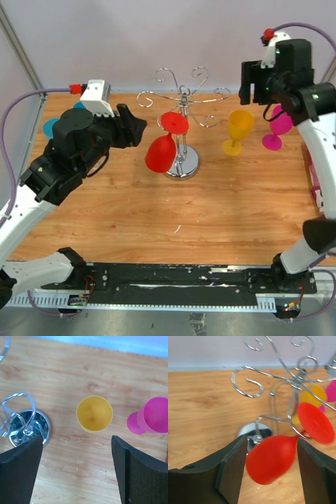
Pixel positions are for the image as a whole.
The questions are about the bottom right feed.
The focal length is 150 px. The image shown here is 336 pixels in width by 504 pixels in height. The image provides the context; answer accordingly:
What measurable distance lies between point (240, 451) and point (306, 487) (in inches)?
2.22

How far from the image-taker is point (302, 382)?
268 mm

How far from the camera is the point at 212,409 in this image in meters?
0.568

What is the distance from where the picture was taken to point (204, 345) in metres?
0.584

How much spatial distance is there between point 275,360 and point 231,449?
0.722m

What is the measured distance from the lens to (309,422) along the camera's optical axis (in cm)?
20.4

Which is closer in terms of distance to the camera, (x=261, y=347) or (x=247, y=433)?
(x=247, y=433)

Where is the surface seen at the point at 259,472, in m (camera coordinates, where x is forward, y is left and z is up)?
(0.285, -0.014, -0.099)

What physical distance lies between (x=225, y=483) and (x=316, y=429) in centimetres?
15.7

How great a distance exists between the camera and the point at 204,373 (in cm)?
63.5

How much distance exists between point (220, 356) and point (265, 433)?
14.57 inches

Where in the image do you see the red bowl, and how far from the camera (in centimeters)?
(271, 456), 26.4 centimeters

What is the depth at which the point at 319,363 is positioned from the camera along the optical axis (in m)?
0.847

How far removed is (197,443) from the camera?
1.645 feet

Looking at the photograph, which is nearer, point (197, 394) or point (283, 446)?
point (283, 446)

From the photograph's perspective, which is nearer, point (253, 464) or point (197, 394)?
point (253, 464)

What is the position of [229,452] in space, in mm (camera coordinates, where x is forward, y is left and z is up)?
(103, 15, -21)

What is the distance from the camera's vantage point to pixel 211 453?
49.5cm
